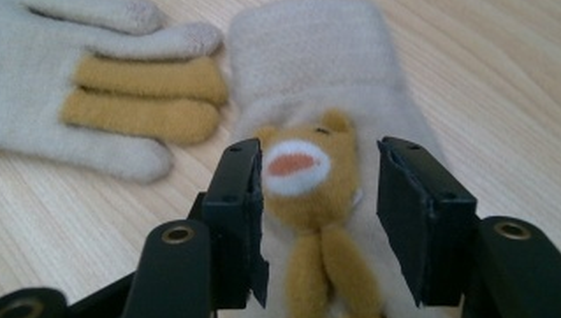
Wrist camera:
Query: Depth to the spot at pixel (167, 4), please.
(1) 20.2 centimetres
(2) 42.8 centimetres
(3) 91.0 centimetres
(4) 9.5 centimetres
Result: 1
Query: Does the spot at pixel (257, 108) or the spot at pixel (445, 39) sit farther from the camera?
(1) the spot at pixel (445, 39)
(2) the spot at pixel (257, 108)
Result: 1
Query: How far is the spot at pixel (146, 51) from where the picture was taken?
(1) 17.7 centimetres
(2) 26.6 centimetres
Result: 1
